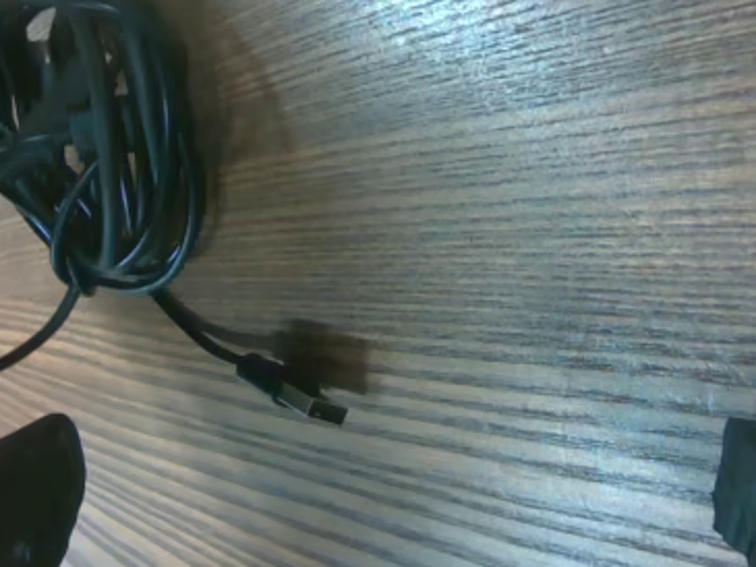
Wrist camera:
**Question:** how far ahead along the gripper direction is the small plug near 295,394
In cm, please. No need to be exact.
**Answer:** 6cm

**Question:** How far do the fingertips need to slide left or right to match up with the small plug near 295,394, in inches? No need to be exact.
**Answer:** left 1in

